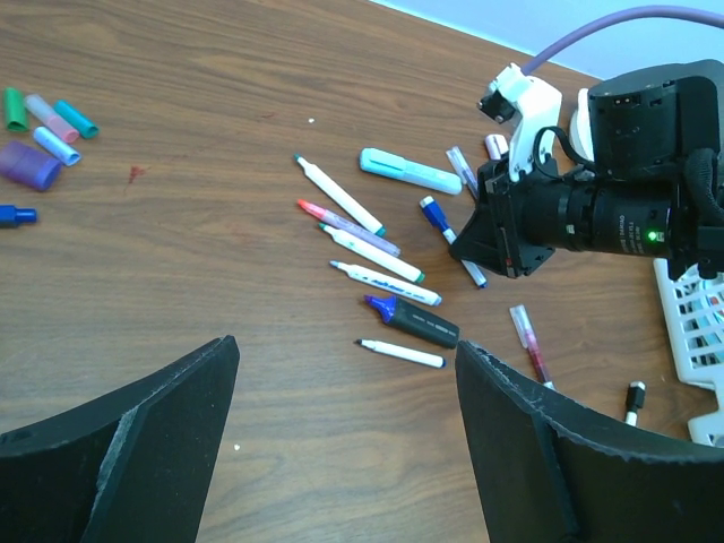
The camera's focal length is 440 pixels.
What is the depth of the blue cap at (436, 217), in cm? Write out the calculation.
True size: about 4.0 cm
Opposite edges: (423, 198), (445, 230)
Size in pixels = sqrt((445 - 423)^2 + (230 - 198)^2) = 39 px
Distance from the camera = focal length * true size / size in pixels = 440 * 4.0 / 39 = 45.1 cm
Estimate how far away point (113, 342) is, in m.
0.301
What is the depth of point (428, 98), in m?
0.532
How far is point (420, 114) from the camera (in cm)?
51.6
